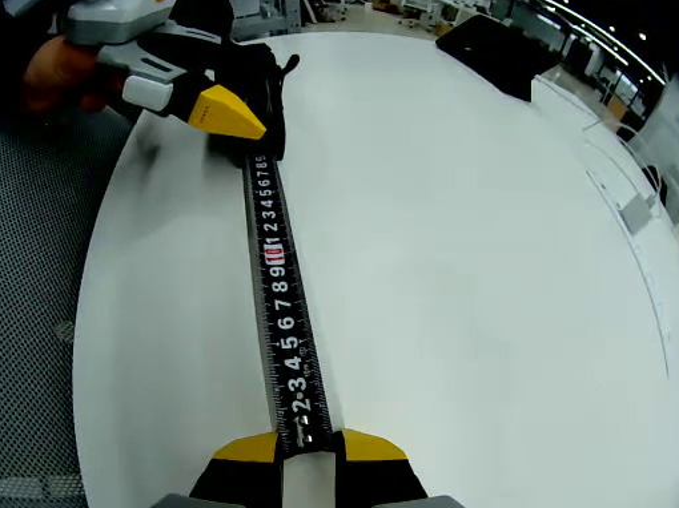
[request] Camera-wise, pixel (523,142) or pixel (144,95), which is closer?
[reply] pixel (144,95)
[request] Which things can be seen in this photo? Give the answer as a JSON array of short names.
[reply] ["tape measure", "white table", "black and yellow gripper fingers", "hand holding a grey device with a yellow tip", "black mesh surface", "office chairs", "white cable", "ceiling lights"]
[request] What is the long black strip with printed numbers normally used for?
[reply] It is used for measuring lengths.
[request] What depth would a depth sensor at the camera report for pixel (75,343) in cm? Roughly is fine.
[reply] 12
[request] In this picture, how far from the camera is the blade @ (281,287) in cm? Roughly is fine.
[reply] 14
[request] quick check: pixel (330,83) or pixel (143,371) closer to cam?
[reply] pixel (143,371)
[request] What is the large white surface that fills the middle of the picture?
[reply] A white tabletop
